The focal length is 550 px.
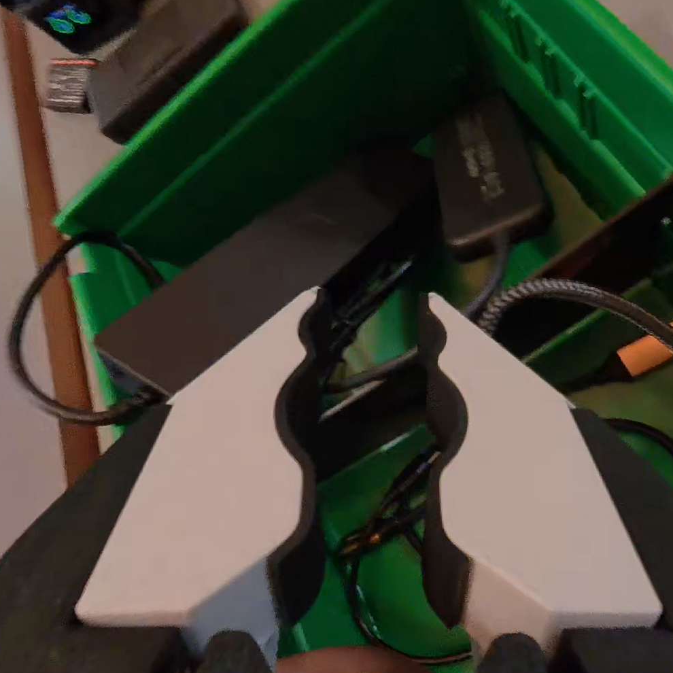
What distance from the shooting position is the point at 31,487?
1.235 feet

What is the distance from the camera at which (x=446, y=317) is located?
0.394ft

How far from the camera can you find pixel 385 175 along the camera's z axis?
24.1 cm

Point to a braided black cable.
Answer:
[648,325]

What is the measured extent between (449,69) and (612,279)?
13.1 centimetres

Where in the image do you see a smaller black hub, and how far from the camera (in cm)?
(489, 177), 21.7 cm

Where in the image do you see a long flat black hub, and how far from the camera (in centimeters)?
(252,289), 20.1 centimeters

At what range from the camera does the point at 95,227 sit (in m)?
0.265

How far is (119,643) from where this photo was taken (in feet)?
0.203

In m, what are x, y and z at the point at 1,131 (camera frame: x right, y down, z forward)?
(-0.280, -0.173, 0.502)

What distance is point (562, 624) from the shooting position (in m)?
0.060

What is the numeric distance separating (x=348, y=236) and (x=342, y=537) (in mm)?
144

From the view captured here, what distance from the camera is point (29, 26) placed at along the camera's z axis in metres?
0.535

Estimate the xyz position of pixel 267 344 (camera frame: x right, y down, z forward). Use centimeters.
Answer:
(-1.3, 0.2, 11.3)

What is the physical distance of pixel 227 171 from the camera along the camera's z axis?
0.860ft

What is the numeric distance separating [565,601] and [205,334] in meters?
0.150
